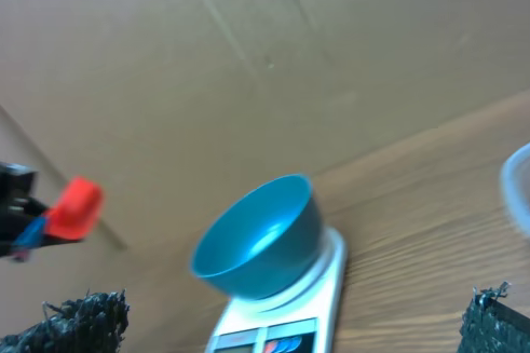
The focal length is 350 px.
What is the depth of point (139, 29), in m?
0.638
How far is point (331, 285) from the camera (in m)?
0.364
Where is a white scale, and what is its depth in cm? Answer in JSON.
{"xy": [272, 336], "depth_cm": 35.1}
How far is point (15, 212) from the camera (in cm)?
32.0
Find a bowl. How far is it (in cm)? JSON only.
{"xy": [262, 261], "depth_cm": 33.2}
